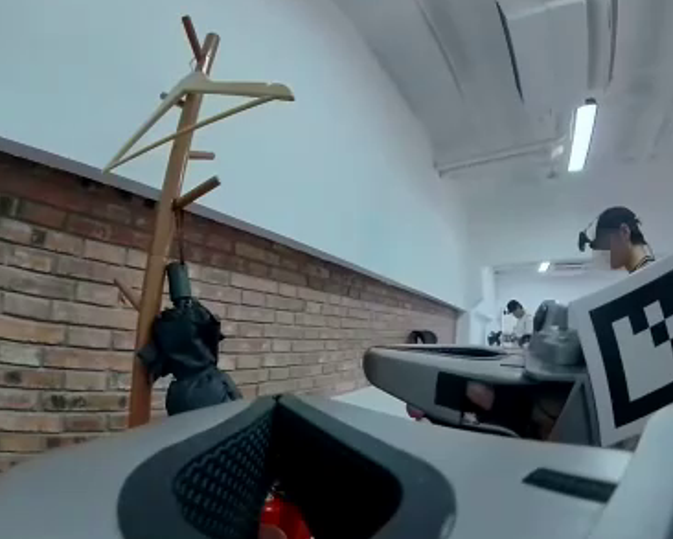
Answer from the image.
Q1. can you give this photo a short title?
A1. room with a brick and white wall

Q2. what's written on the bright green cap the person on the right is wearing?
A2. the cap is dark, not bright green

Q3. What's the depth of the point seen at (164,260) in this frame, in centimeters?
A3. 37.0 centimetres

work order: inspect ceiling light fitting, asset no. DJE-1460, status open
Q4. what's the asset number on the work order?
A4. DJE-1460

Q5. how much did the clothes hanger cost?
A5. the photo can't tell me what the hanger cost.

